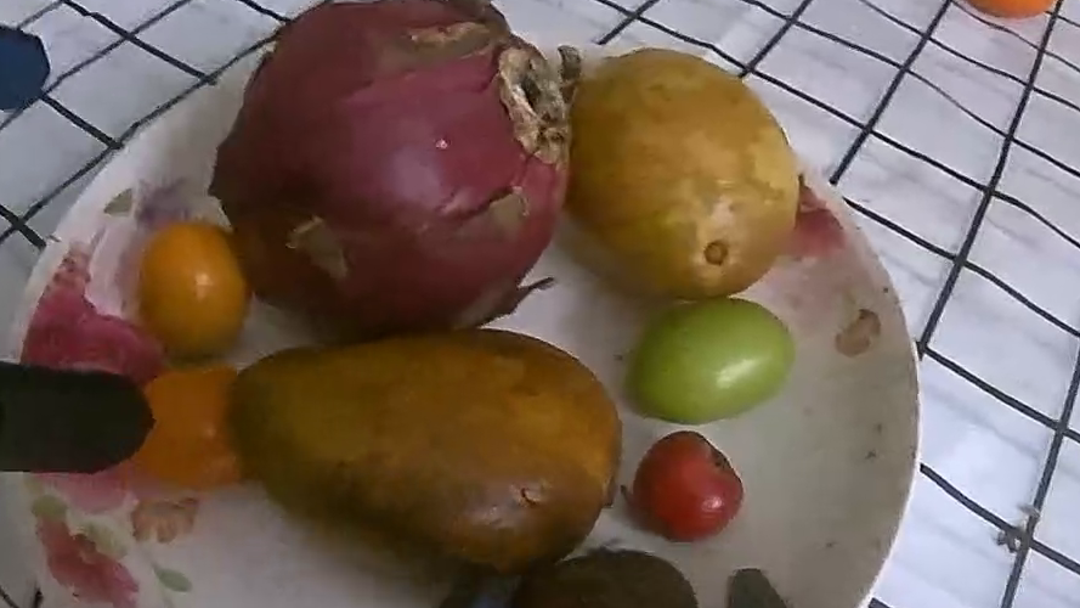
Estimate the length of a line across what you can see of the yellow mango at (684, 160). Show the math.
Real size ≈ 5.7 cm
Opposite edges: (677, 300), (691, 55)
Size in the image = √((691 − 677)² + (300 − 55)²) = 245 px
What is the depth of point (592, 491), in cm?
16.7
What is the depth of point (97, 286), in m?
0.19
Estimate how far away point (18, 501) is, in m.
0.15
